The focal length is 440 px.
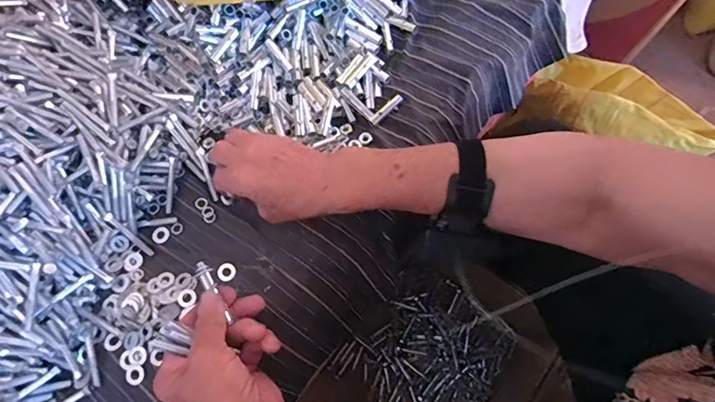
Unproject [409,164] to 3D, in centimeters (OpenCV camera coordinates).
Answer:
(4.3, -3.0, 36.4)

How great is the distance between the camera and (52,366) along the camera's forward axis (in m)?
0.392

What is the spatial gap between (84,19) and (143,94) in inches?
4.95

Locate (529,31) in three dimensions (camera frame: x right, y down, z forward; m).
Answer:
(0.205, -0.202, 0.523)

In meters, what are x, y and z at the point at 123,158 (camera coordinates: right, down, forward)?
(-0.231, -0.042, 0.434)

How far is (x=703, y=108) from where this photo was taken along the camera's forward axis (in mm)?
1042

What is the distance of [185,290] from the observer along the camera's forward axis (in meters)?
0.413

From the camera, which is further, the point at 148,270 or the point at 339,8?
the point at 339,8

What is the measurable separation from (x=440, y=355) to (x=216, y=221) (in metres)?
0.517

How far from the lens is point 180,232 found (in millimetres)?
438

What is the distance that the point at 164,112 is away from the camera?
447 mm

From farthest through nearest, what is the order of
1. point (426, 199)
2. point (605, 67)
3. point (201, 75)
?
point (605, 67) > point (201, 75) > point (426, 199)

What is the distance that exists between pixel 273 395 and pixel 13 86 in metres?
0.380

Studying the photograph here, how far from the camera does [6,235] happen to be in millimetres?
387

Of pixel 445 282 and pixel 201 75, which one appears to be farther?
pixel 445 282

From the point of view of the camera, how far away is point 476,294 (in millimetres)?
810

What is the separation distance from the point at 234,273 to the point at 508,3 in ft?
1.444

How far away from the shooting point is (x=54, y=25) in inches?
17.89

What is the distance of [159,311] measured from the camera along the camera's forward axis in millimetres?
402

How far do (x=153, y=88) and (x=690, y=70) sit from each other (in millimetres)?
1182

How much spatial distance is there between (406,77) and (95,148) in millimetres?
329

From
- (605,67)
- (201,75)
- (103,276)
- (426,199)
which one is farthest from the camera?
(605,67)

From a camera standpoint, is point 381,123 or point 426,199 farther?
point 381,123
